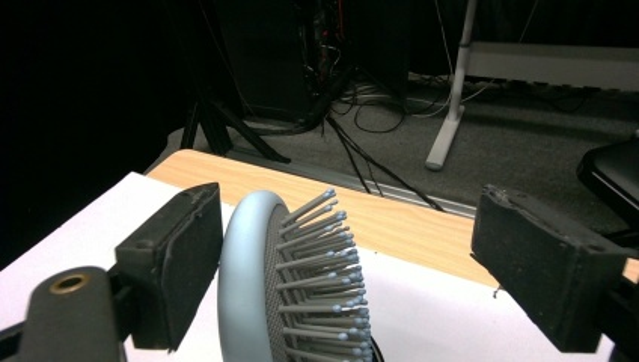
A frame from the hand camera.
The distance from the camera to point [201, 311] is thirty-two centimetres.
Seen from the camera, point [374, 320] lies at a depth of twenty-nine centimetres.
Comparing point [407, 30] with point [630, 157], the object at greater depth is point [407, 30].
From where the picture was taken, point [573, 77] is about one hundred twenty-seven centimetres away.
